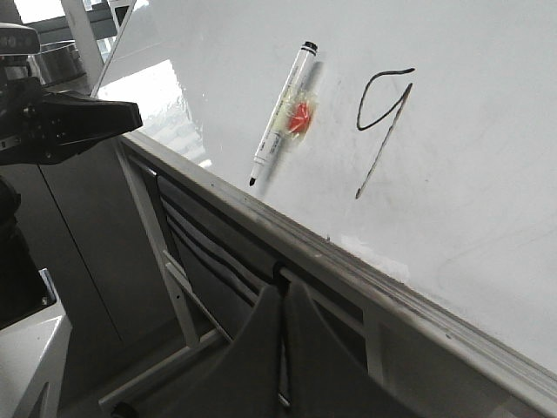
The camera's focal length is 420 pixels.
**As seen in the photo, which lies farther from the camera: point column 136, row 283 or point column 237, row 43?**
point column 136, row 283

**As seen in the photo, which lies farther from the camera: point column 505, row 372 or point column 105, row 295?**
point column 105, row 295

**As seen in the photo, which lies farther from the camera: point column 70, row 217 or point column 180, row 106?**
point column 70, row 217

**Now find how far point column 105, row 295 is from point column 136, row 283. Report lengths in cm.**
8.6 centimeters

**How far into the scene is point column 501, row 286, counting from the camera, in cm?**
23.1 centimeters

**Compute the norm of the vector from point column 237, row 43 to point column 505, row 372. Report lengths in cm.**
44.1 centimeters

